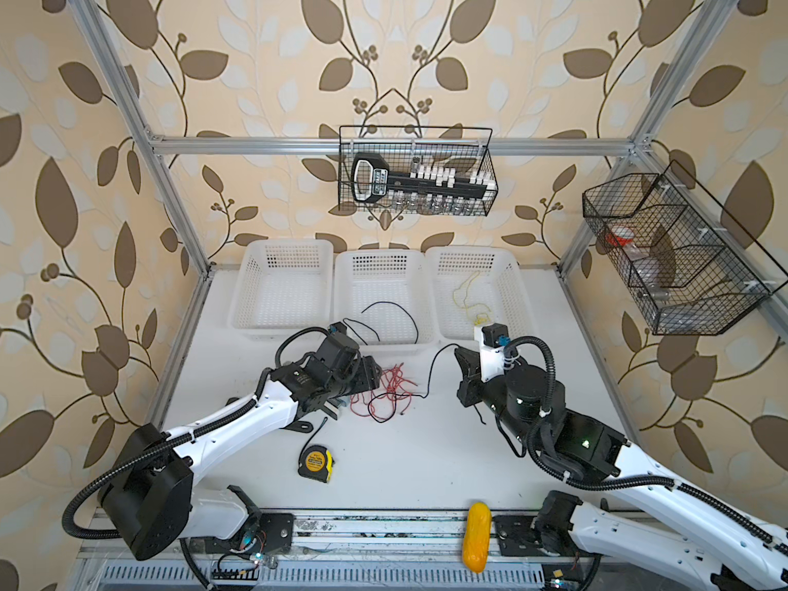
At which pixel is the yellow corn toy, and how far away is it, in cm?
(478, 524), 73.4 cm
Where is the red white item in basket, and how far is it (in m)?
(620, 236), 0.821 m
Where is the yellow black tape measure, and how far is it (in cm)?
(316, 463), 81.3 cm
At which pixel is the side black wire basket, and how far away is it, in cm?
(664, 236), 81.2 cm
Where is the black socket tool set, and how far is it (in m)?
(372, 180), 0.856 m
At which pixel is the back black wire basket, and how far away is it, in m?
(383, 170), 0.834 m
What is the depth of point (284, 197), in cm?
106.3
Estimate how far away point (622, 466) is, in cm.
47.4
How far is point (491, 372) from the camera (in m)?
0.60
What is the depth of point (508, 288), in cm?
109.2
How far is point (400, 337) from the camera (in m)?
1.06
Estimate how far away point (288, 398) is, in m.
0.56
